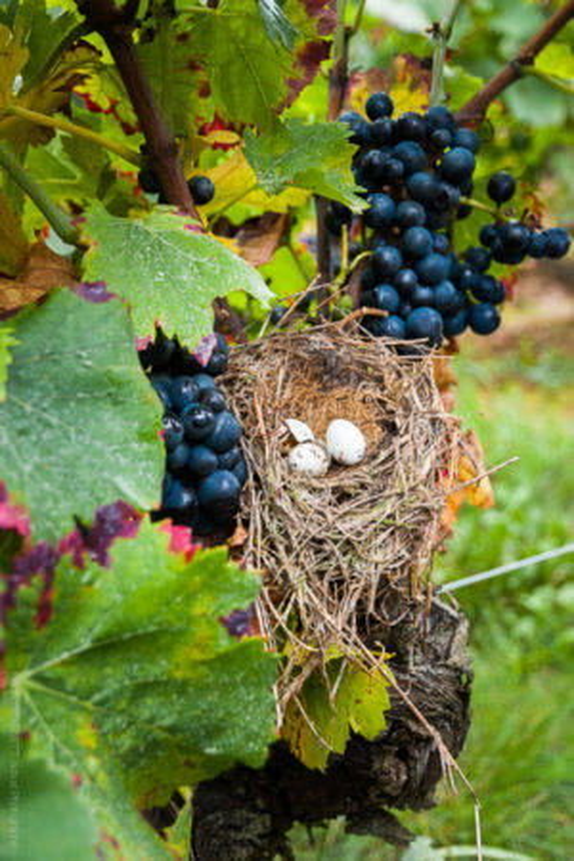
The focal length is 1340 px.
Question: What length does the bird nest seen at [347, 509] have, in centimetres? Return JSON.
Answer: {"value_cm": 14}

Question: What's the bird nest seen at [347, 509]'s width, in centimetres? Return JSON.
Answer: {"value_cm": 7}

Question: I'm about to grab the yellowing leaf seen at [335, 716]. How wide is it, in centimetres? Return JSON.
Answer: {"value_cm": 4}

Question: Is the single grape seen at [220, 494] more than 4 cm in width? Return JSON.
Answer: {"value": false}

